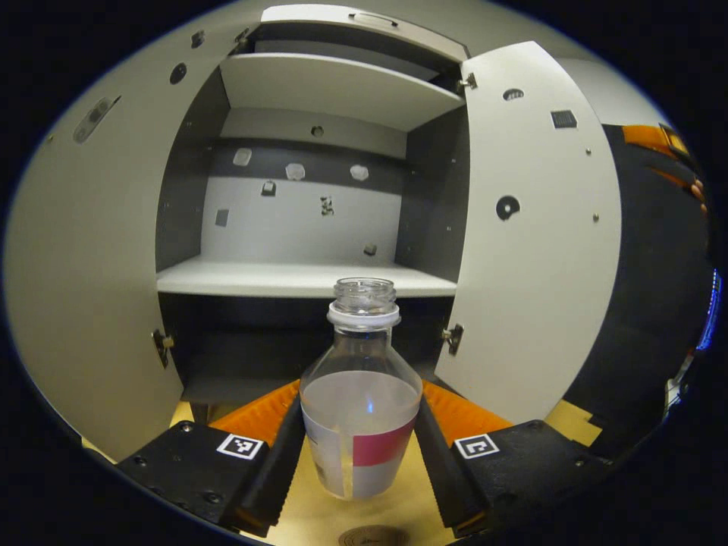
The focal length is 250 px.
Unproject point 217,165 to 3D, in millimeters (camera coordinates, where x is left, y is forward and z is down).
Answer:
(332, 428, -280)

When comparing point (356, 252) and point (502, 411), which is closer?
point (502, 411)

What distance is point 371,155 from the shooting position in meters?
0.547

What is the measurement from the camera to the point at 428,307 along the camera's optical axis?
43.8cm

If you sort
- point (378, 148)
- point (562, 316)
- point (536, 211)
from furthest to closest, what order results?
point (378, 148) → point (536, 211) → point (562, 316)

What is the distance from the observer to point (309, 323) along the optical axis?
0.508 metres

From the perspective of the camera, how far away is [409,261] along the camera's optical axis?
1.844ft

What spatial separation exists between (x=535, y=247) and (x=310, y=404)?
300 mm

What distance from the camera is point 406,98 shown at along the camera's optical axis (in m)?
0.391

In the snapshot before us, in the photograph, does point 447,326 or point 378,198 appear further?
point 378,198

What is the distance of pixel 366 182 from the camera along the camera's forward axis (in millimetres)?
561

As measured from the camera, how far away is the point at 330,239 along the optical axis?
56.6 cm

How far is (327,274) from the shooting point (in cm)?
40.6

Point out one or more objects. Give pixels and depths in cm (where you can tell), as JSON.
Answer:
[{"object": "cabinet", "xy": [300, 277]}, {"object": "bottle", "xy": [360, 402], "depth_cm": 9.2}]

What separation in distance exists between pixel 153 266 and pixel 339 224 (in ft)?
1.389

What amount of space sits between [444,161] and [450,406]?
49.7 centimetres

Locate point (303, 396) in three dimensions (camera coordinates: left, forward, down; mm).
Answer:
(28, 99, 67)

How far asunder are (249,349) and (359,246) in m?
0.372
